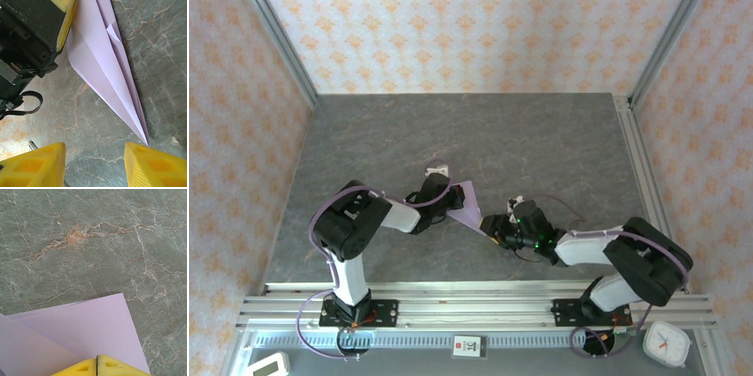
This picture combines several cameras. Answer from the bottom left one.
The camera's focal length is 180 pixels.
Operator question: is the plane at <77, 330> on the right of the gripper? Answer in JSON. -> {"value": false}
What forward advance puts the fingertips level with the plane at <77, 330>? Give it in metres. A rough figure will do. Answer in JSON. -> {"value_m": 0.01}
